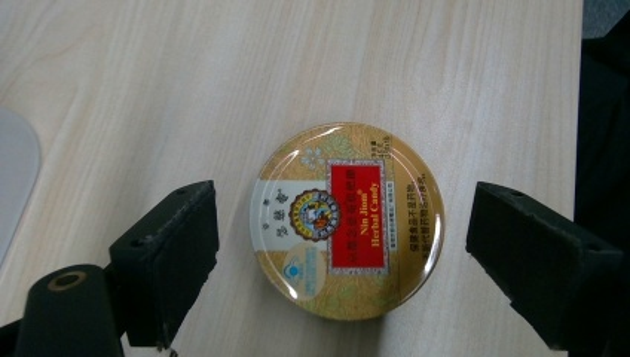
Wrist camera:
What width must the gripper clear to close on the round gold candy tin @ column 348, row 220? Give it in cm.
6.9 centimetres
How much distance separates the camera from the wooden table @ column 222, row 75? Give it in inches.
5.9 inches
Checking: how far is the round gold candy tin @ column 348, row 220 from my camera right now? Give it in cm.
11.4 centimetres
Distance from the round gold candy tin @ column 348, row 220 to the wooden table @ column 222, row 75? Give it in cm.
9.2 centimetres
